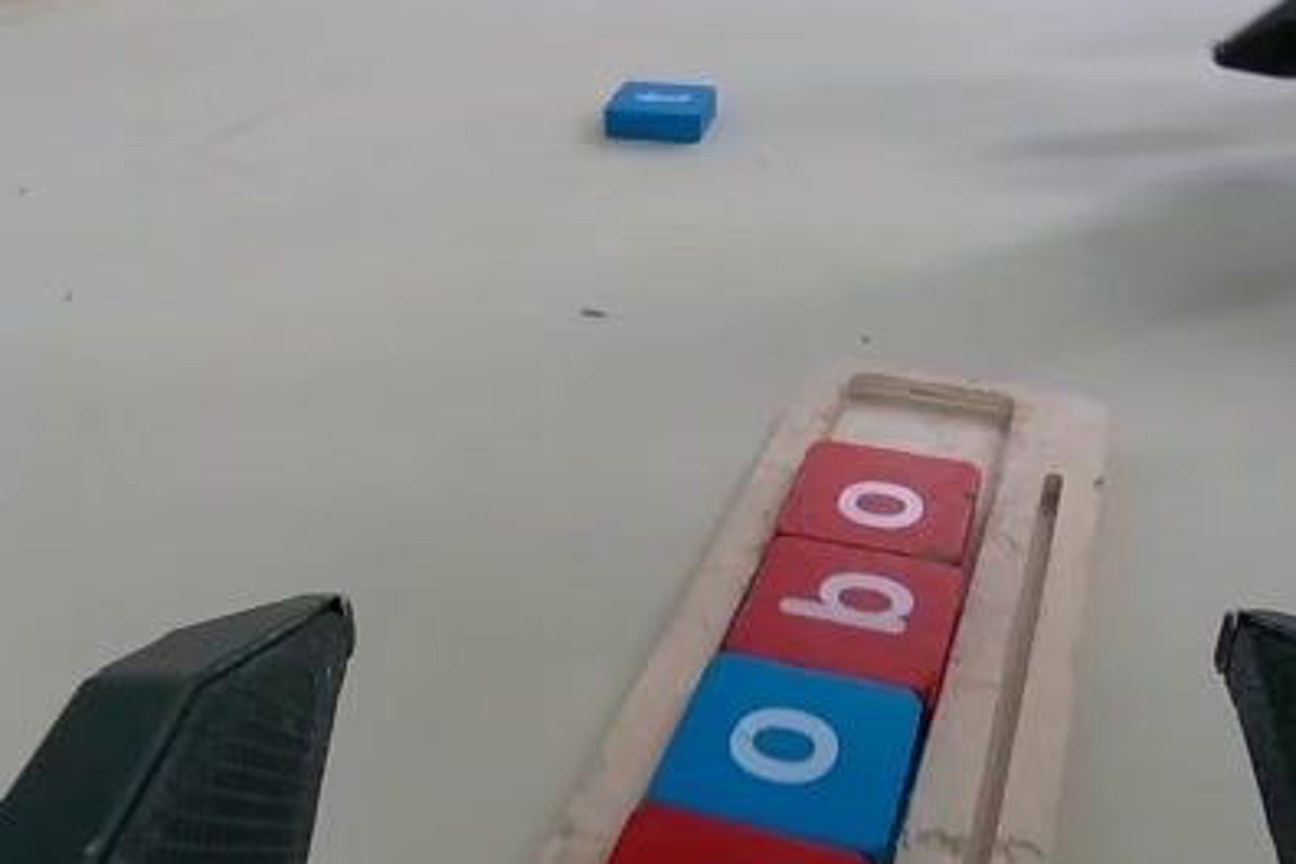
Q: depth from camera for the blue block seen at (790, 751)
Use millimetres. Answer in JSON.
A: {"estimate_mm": 160}
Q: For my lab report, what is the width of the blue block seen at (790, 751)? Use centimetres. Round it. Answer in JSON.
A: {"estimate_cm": 3}
